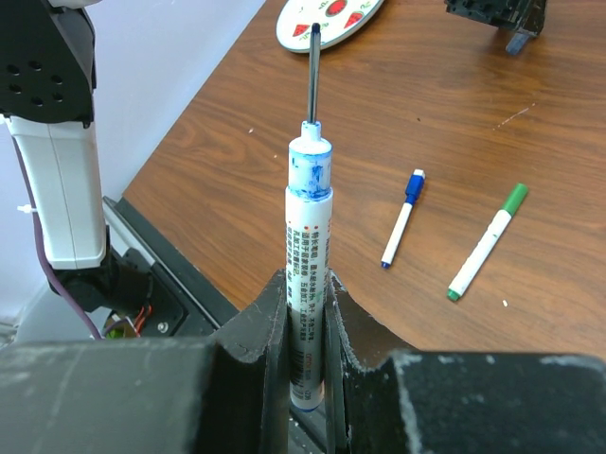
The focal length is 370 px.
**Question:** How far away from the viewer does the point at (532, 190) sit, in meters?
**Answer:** 0.337m

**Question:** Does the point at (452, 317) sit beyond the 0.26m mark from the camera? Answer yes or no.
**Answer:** yes

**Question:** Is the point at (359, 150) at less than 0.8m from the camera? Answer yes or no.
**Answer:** yes

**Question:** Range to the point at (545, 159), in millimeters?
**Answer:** 342mm

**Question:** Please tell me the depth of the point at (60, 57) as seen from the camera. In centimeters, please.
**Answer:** 25.1cm

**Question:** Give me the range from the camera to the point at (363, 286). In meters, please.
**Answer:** 0.382m

